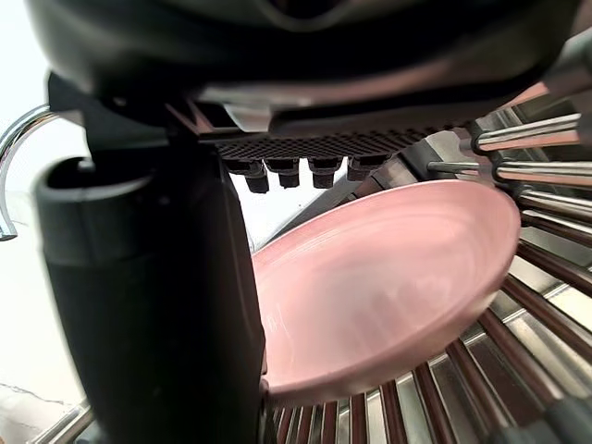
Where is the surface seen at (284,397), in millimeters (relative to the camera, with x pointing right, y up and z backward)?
(-5, -46, -74)

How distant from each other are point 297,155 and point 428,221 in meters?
0.119

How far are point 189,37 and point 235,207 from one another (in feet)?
0.107

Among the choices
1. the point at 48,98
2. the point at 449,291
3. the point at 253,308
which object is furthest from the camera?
the point at 449,291

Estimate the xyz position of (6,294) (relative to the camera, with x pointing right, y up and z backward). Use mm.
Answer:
(-562, -131, -519)

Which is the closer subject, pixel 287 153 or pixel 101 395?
pixel 101 395

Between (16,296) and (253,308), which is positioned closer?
(253,308)

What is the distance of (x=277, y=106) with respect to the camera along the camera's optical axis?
0.175ft

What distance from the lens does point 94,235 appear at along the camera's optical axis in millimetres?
44

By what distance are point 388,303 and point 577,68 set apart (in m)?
0.104

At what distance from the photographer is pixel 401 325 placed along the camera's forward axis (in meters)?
0.109

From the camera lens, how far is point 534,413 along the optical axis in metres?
0.058

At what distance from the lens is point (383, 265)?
0.179 m

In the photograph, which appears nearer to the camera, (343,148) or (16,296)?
(343,148)

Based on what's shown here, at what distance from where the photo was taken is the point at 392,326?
11.1 centimetres

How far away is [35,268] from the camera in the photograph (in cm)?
49.6

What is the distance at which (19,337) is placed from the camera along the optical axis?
1.750 ft

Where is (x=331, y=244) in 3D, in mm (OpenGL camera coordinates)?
(25, -16, -235)

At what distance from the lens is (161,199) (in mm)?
46

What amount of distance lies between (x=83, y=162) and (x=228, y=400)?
0.180 ft

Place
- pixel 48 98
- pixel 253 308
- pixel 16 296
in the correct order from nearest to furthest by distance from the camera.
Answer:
pixel 48 98, pixel 253 308, pixel 16 296

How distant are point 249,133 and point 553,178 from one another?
4.23 inches

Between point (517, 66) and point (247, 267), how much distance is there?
0.067 m
